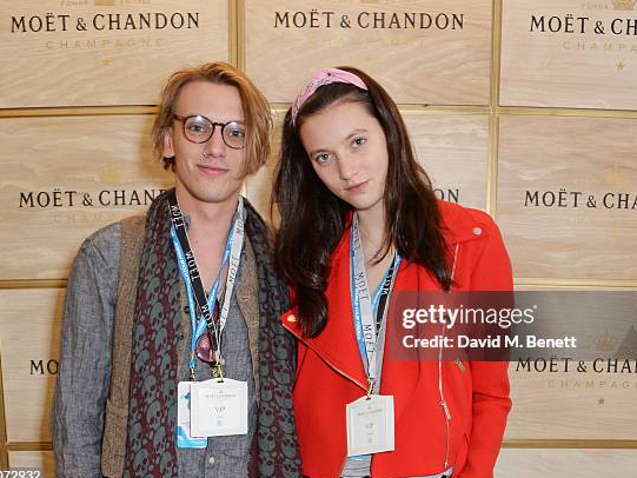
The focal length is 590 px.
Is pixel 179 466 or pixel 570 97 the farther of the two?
pixel 570 97

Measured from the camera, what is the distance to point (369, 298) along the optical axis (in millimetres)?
1593

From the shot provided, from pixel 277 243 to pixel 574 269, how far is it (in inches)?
54.3

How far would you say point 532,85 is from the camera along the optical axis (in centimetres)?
241

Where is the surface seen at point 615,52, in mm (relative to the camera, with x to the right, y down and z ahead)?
(1214, -763, 2425)

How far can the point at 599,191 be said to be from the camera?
8.02 ft

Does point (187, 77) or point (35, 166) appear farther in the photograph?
point (35, 166)

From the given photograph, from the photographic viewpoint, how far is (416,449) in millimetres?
1472

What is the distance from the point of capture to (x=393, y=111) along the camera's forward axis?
1.59 metres

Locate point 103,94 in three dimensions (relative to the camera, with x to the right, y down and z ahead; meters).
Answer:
(-0.88, -0.59, 2.44)

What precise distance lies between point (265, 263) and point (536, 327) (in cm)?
135

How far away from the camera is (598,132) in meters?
2.43

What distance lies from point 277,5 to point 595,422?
2.15 m

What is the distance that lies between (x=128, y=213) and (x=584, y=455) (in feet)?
7.06

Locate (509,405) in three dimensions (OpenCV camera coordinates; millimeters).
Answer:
(498, 435, 1546)

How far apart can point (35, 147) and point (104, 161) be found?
285 millimetres

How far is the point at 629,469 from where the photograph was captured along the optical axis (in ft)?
8.13

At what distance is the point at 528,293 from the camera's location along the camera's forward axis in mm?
2448

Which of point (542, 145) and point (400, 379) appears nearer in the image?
point (400, 379)

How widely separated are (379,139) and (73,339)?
931 millimetres

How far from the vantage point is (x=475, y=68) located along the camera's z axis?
240 centimetres
